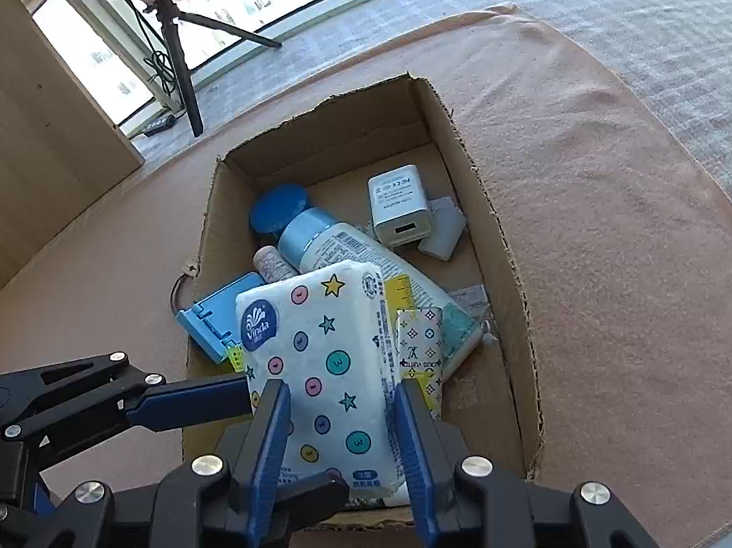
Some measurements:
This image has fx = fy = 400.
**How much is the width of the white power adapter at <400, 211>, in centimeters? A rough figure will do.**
3 cm

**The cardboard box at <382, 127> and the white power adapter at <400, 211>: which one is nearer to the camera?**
the white power adapter

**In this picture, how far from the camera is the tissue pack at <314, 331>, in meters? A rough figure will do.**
0.13 m

